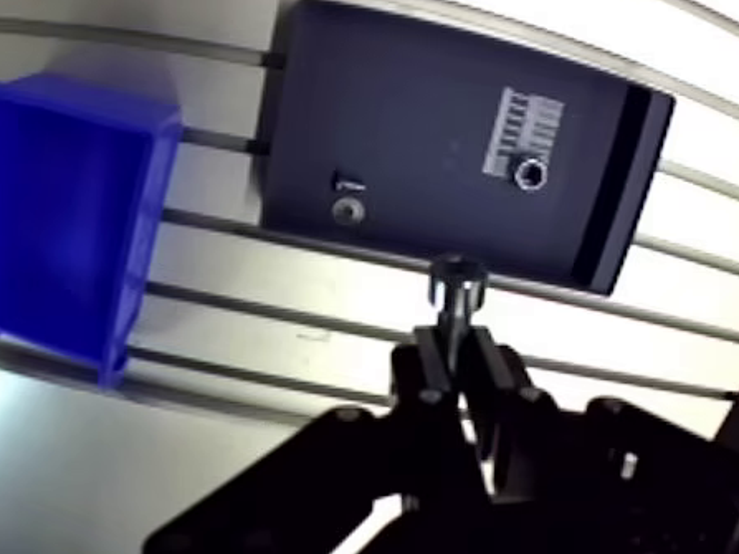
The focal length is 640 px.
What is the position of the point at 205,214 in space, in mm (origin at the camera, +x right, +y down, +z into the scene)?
(-95, -37, 359)

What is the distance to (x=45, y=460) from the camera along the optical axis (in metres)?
0.421

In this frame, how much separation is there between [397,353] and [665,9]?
0.933ft

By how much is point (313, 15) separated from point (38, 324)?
24.4 cm

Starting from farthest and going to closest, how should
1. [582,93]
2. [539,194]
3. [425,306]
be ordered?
[425,306]
[539,194]
[582,93]

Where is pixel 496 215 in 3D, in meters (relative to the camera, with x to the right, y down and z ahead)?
(0.074, -0.035, 0.361)

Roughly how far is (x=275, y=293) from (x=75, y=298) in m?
0.131

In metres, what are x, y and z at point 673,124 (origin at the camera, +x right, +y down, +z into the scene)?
(0.186, -0.093, 0.348)

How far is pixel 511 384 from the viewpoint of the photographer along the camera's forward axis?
0.477 feet

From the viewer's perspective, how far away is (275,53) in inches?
12.95

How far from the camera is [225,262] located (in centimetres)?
37.2

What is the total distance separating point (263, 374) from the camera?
0.413 metres

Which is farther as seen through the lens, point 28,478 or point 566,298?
point 28,478

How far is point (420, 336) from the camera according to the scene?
6.75 inches

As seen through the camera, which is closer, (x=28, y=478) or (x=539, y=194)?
(x=539, y=194)

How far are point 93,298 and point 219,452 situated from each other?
13.7 cm

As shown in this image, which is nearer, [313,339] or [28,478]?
[313,339]

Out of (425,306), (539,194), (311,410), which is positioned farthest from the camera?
(311,410)

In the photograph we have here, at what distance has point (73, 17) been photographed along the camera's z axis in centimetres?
30.5

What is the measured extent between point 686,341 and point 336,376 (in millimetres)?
250

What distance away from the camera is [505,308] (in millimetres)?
395

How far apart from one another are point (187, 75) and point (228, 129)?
0.039 meters

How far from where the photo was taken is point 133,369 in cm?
40.3
